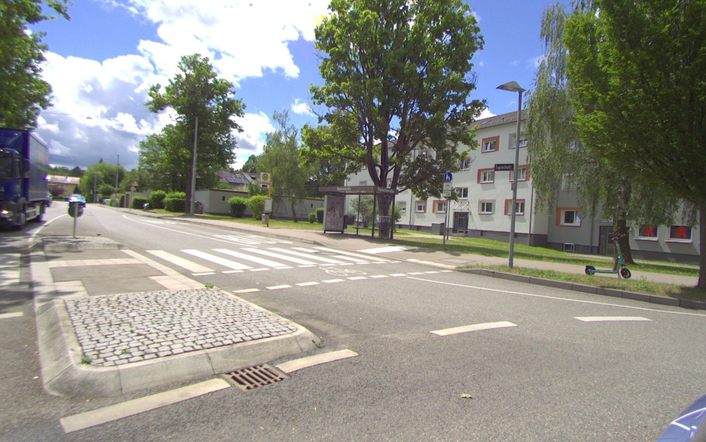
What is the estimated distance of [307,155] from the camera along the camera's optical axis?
23723mm

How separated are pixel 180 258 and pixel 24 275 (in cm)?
357

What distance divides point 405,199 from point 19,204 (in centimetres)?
3735

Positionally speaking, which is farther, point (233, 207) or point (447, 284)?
point (233, 207)

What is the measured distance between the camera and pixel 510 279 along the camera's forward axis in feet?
33.8

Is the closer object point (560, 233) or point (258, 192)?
point (560, 233)

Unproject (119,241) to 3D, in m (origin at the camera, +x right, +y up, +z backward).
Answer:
(-7.99, -0.66, -14.10)

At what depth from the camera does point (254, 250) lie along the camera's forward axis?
13432 mm

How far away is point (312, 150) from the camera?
23.4 metres

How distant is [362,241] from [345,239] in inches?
31.0

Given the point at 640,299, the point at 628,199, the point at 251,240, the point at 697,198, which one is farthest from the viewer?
the point at 628,199

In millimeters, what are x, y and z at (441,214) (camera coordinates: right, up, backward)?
(9212, 679, -42614)

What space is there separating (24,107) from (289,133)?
25299 mm

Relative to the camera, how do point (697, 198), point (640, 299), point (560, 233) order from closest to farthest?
point (640, 299)
point (697, 198)
point (560, 233)

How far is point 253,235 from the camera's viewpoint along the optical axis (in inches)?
759

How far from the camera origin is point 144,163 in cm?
5596

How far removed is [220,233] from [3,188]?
26.9 ft

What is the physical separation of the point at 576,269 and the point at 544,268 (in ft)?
6.65

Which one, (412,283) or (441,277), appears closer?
(412,283)

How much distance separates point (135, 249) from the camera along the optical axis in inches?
477

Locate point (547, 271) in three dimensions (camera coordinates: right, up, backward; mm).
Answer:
(5158, -1274, -10851)

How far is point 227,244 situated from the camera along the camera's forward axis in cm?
1471

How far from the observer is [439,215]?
42935 millimetres
